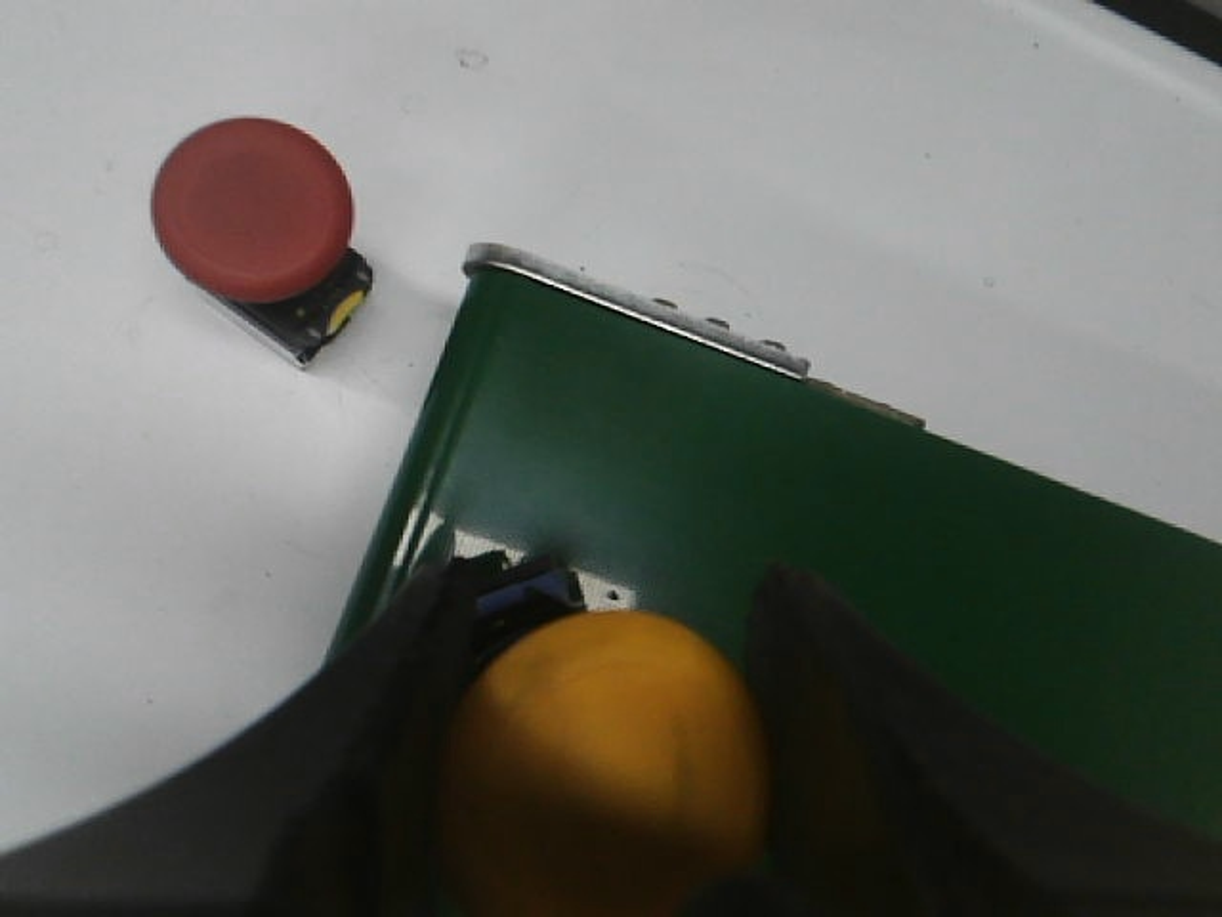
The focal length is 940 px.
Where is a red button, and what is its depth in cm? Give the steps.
Pixel: (252, 199)
Edge pixels: (252, 119), (252, 300)
Size in pixels = 300 - 119 = 181 px
Real size ≈ 3.7 cm
Depth = focal length × real size / size in pixels = 940 × 3.7 / 181 = 19.2 cm
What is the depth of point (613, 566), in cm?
20.3
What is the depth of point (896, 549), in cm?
21.9
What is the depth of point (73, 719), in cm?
23.7
